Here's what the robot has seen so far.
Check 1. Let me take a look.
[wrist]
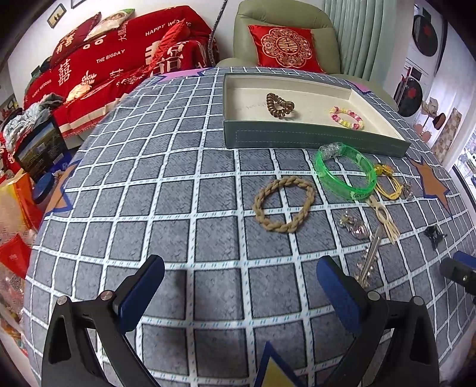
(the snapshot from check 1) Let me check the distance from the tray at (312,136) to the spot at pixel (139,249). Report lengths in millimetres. About 206 millimetres.
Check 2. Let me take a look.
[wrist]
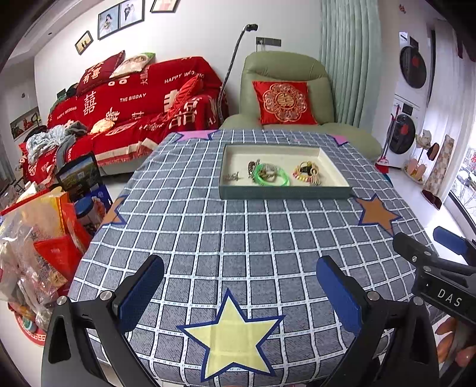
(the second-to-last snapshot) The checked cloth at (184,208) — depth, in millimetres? About 153 millimetres.
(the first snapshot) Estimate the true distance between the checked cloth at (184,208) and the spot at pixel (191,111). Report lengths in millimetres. About 183 millimetres.
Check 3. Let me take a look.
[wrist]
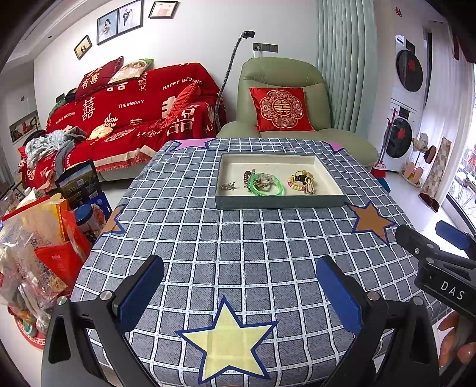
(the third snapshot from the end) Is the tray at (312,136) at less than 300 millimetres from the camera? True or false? True.
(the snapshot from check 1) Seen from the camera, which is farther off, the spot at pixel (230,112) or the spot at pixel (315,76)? The spot at pixel (315,76).
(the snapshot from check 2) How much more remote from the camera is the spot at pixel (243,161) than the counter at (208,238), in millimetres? About 192 millimetres.
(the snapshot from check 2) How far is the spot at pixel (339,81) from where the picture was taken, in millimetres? About 1131 millimetres.
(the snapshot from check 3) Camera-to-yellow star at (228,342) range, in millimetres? About 184 millimetres.
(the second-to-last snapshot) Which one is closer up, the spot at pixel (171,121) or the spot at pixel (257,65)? The spot at pixel (171,121).
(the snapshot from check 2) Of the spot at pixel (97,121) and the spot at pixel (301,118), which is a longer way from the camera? The spot at pixel (97,121).
